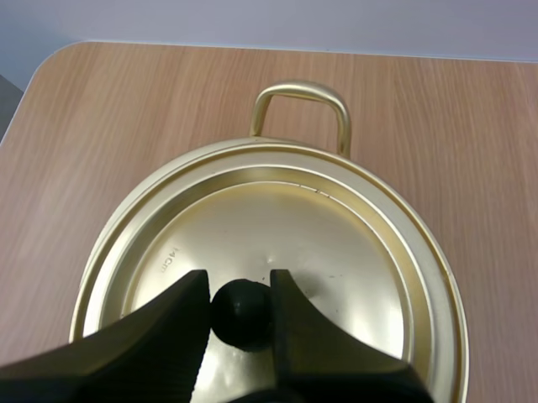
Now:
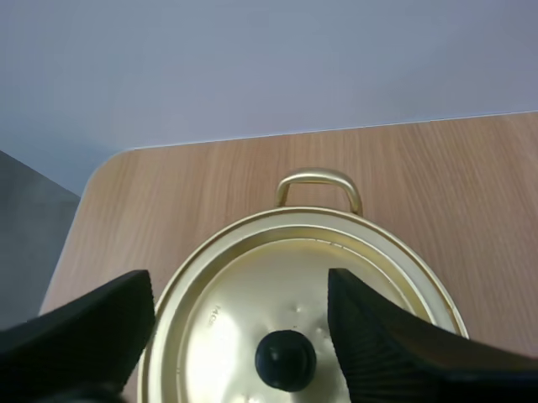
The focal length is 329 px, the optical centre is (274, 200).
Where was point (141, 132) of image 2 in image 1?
[104, 18]
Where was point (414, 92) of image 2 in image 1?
[424, 16]
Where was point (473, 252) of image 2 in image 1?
[453, 199]
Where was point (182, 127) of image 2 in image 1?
[154, 20]
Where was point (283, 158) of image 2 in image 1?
[267, 75]
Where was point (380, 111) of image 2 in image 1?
[382, 35]
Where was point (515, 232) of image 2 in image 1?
[498, 185]
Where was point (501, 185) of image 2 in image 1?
[493, 135]
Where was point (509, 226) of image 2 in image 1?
[493, 177]
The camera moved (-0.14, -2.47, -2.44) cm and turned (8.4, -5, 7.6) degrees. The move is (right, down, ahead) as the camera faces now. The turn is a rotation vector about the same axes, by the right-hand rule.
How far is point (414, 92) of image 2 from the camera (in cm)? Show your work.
In image 1: (424, 16)
Lens distortion: small
With the camera's turn undone = (424, 16) rotated by (-8.4, 5, -7.6) degrees = (425, 50)
Parallax in y = 50 - 92 = -42 px
Pixels from centre = 50 - 200 = -150 px
Depth = (focal length * move down - pixels from centre * move ahead) / parallax = (329 * (-2.47) - (-150) * (-2.44)) / (-42) = (-812.63 - 366) / (-42) = -1178.63 / (-42) = 28.1 cm
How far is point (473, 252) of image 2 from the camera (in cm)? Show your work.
In image 1: (453, 199)
Lens distortion: small
With the camera's turn undone = (453, 199) rotated by (-8.4, 5, -7.6) degrees = (495, 221)
Parallax in y = 221 - 252 = -31 px
Pixels from centre = 221 - 200 = 21 px
Depth = (focal length * move down - pixels from centre * move ahead) / parallax = (329 * (-2.47) - 21 * (-2.44)) / (-31) = (-812.63 - (-51.24)) / (-31) = -761.39 / (-31) = 24.6 cm
